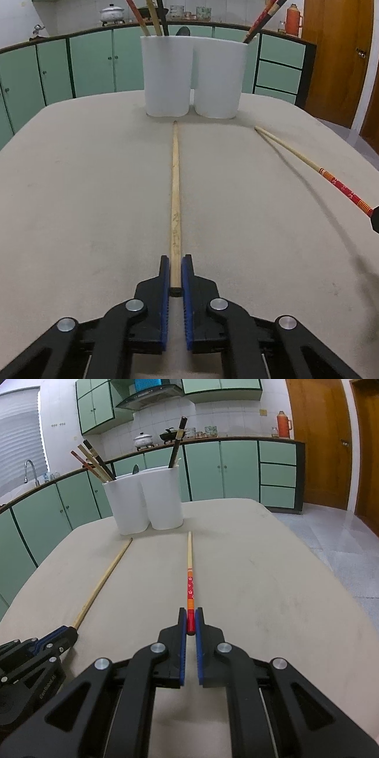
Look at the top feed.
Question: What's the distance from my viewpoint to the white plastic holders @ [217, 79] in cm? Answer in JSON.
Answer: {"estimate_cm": 28.5}

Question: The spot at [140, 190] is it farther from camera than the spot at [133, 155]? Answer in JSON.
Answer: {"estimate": false}

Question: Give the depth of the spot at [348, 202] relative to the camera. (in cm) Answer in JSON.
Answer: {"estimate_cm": 19.0}

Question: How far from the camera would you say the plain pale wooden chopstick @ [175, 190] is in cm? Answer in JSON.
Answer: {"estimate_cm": 18.2}

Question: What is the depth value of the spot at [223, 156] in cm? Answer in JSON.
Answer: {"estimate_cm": 23.4}

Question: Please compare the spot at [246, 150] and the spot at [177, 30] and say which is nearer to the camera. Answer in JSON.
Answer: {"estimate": "spot at [246, 150]"}

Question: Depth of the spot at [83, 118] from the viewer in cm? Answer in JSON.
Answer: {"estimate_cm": 30.9}

